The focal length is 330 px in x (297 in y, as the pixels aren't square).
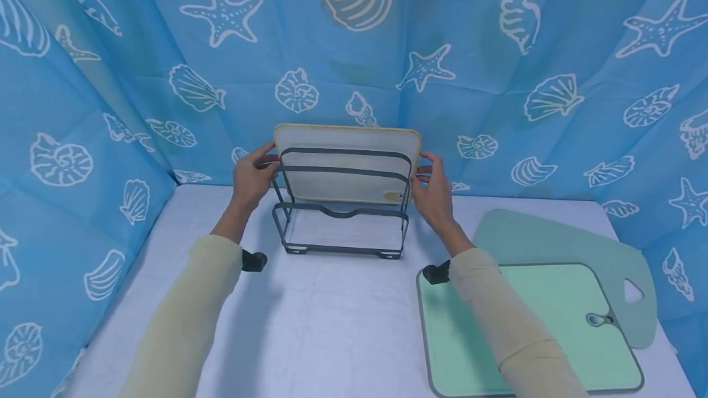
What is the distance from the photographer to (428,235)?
0.699 m

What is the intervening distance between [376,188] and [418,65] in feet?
0.859

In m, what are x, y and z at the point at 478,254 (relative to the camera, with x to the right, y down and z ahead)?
(0.176, 0.087, 0.459)

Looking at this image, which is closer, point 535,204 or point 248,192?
point 248,192

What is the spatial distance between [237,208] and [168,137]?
0.300 metres

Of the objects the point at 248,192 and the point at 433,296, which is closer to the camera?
the point at 248,192

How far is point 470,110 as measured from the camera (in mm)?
569

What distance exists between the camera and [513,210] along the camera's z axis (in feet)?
2.370

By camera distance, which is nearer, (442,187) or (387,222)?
(442,187)

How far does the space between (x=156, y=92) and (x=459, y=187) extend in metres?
0.627

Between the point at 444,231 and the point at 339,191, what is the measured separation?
10.00 inches

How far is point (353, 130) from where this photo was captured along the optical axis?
0.560m

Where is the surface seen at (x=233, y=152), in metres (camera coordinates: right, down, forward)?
(-0.245, -0.105, 0.693)

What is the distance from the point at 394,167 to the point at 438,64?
215 millimetres

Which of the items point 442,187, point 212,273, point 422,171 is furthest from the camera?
point 422,171

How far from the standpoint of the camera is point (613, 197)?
75.2cm

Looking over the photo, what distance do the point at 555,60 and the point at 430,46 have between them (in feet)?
0.636

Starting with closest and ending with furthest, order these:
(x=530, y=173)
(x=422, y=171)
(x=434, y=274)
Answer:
(x=434, y=274) → (x=422, y=171) → (x=530, y=173)

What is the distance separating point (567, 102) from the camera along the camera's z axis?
551 millimetres

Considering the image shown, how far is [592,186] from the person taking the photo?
70.7 centimetres

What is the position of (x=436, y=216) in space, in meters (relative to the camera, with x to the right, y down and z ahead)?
(0.135, 0.032, 0.531)

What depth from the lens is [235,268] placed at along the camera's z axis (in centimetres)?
45.8

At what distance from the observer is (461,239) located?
19.59 inches
